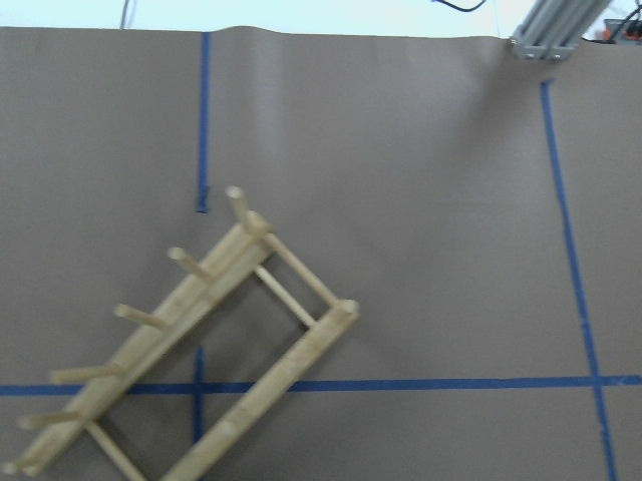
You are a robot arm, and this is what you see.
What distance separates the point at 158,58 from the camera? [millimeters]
544 millimeters
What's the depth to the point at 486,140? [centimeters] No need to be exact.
53 centimeters
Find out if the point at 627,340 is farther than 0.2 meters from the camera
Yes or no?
Yes
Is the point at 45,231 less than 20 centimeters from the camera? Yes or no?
No
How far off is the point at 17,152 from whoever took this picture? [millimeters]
521 millimeters
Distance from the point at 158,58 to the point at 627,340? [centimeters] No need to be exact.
60 centimeters
